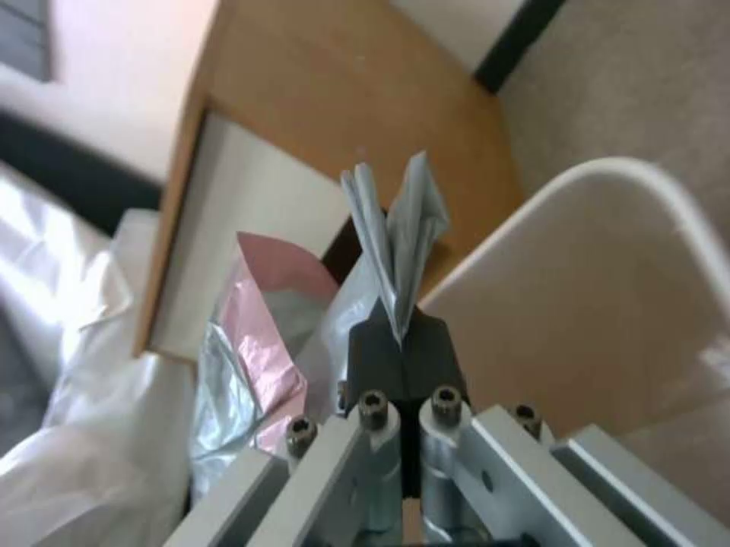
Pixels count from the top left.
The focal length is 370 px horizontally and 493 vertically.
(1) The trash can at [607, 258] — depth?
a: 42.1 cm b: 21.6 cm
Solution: b
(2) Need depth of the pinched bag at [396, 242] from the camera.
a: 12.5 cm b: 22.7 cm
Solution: a
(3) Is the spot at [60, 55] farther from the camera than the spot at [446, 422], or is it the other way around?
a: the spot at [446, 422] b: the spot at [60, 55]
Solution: b
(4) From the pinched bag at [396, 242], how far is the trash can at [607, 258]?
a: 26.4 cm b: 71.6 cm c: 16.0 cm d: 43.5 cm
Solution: c
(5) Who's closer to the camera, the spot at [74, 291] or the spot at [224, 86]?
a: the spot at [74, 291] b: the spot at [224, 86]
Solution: b
